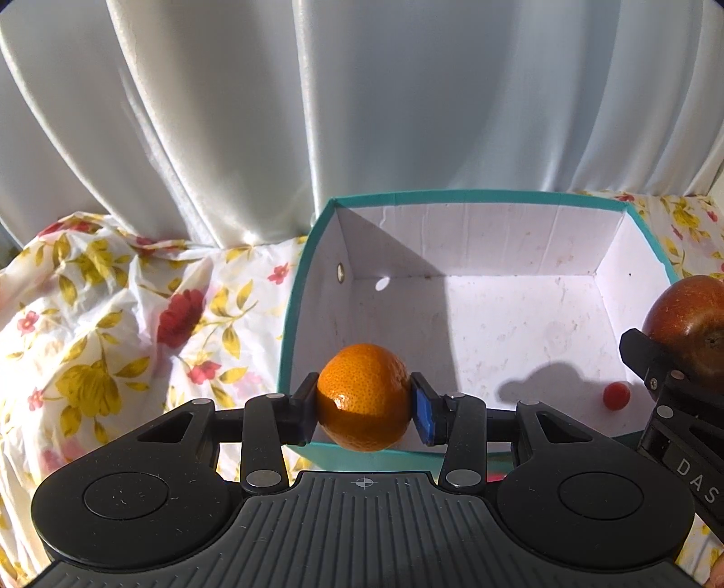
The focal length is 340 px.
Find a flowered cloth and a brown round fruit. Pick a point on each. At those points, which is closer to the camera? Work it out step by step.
Flowered cloth: pixel (119, 327), depth ≈ 30.3 cm
Brown round fruit: pixel (363, 386), depth ≈ 11.6 cm
Compare the depths: 11.6 < 30.3
Answer: brown round fruit
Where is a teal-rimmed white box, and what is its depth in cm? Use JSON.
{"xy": [509, 296], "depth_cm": 32.1}
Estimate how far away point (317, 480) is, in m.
0.061
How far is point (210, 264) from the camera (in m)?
0.407
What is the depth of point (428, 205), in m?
0.277
